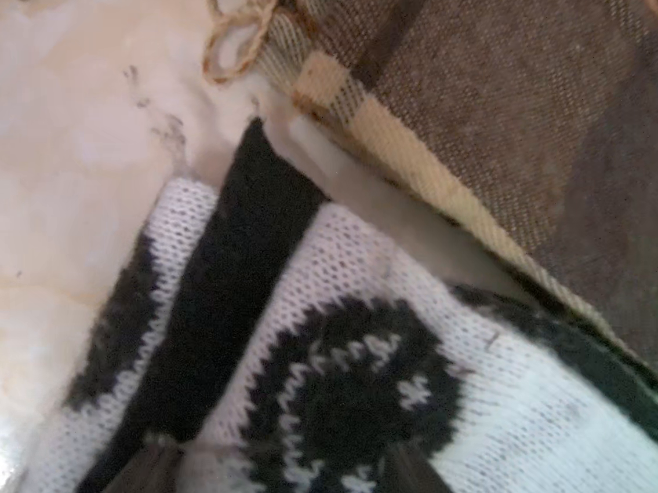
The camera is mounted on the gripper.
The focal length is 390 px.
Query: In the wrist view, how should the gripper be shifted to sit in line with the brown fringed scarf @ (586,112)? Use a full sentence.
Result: To center the brown fringed scarf @ (586,112) on the tool axis, the gripper moves 0.120 m right and 0.063 m up.
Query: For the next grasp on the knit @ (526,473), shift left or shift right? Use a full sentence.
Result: In this image, the knit @ (526,473) sits on the gripper's right.
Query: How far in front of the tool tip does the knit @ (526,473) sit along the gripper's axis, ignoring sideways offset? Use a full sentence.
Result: Projected onto the approach axis, the distance from the fingertips to the knit @ (526,473) comes to 0.013 m.
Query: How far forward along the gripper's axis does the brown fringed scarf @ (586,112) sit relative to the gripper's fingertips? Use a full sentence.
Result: Moving straight along its axis, the tool tip reaches the level of the brown fringed scarf @ (586,112) after 0.092 m.
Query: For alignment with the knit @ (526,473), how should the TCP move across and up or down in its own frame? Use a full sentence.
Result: To center the knit @ (526,473) on the tool axis, the gripper moves 0.076 m right and 0.022 m down.
